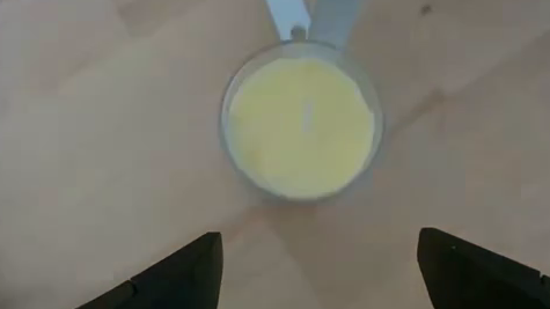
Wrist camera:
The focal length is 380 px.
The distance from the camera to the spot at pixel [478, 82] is 168 mm.
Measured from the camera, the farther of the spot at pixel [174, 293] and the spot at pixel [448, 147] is the spot at pixel [448, 147].
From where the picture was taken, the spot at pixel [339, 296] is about 149 mm away.
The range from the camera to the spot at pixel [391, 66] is 168 mm.
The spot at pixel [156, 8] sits 168 mm from the camera.
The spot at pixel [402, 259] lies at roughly 153 mm from the camera.
